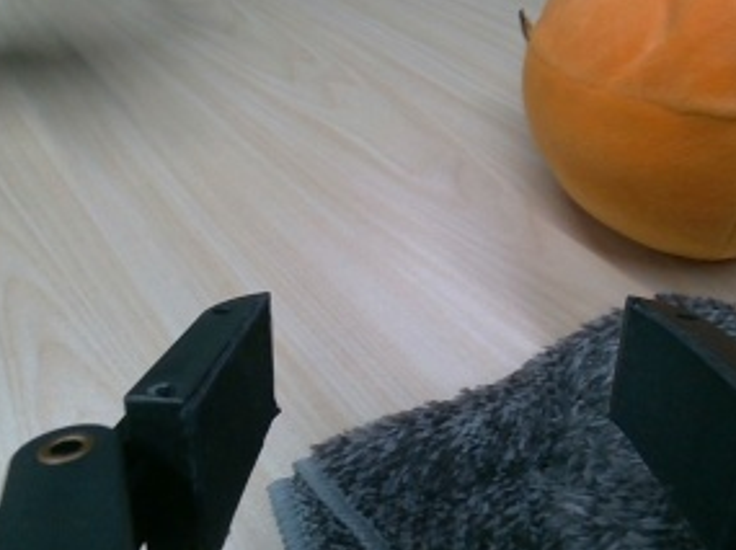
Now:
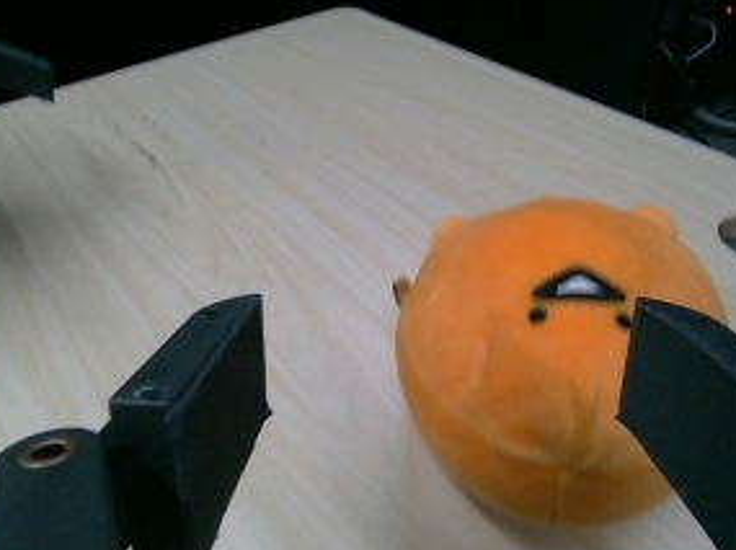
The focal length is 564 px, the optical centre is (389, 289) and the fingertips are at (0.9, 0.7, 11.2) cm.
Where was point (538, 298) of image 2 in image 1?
out of view
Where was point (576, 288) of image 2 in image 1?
out of view
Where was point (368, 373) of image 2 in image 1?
[472, 153]
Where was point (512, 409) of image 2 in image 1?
[714, 52]
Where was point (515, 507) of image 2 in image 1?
[682, 221]
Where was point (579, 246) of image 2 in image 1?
out of view
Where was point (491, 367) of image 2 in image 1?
[680, 18]
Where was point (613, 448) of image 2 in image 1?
out of view
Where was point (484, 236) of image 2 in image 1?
out of view
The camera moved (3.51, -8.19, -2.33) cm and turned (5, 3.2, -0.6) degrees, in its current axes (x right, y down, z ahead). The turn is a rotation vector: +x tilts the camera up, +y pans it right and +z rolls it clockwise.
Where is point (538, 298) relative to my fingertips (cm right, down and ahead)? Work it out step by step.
In image 1: out of view, so can't triangulate
Estimated depth ≈ 18.1 cm
Right of the camera = (x - centre x) · depth / focal length = (538 - 389) · 18.1 / 564 = 4.8 cm
Down from the camera = (y - centre y) · depth / focal length = (298 - 289) · 18.1 / 564 = 0.3 cm
Offset = (right, down, depth) - fingertips = (4.8, 0.3, 18.1) - (0.9, 0.7, 11.2) = (3.9, -0.4, 6.9) cm
If I closed now, would that point be between the fingertips? no
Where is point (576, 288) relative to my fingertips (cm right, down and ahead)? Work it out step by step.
In image 1: out of view, so can't triangulate
Estimated depth ≈ 18.0 cm
Right of the camera = (x - centre x) · depth / focal length = (576 - 389) · 18.0 / 564 = 6.0 cm
Down from the camera = (y - centre y) · depth / focal length = (288 - 289) · 18.0 / 564 = 0.0 cm
Offset = (right, down, depth) - fingertips = (6.0, 0.0, 18.0) - (0.9, 0.7, 11.2) = (5.1, -0.7, 6.8) cm
If I closed now, would that point be between the fingertips? no
